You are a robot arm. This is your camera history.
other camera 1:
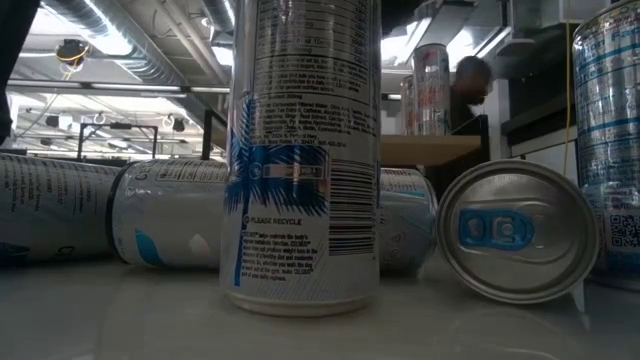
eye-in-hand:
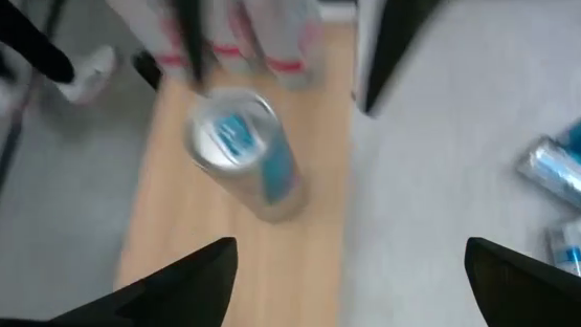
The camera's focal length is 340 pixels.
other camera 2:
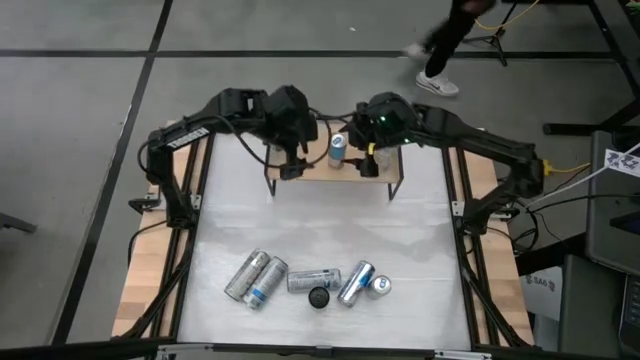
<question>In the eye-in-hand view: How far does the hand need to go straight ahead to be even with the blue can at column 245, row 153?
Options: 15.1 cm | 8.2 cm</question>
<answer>8.2 cm</answer>
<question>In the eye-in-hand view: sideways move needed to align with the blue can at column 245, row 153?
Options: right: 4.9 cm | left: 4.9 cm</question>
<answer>left: 4.9 cm</answer>
